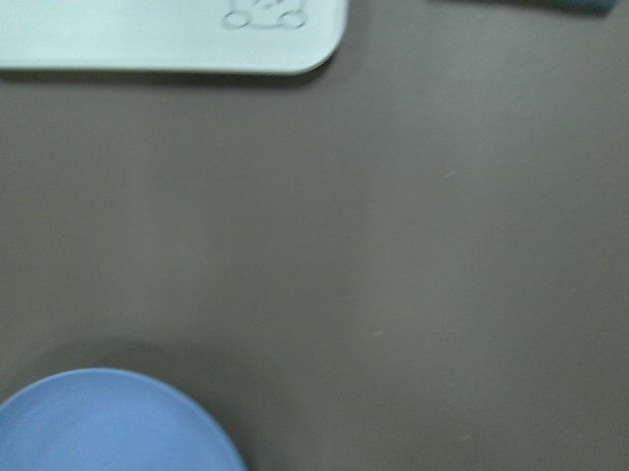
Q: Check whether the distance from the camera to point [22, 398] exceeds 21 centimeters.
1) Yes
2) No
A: 1)
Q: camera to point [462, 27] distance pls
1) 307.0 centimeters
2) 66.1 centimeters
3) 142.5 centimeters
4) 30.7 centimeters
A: 4)
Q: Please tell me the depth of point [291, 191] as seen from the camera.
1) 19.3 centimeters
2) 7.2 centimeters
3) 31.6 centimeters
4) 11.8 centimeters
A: 3)
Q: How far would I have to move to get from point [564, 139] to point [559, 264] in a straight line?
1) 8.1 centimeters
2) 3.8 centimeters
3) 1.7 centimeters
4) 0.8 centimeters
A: 1)
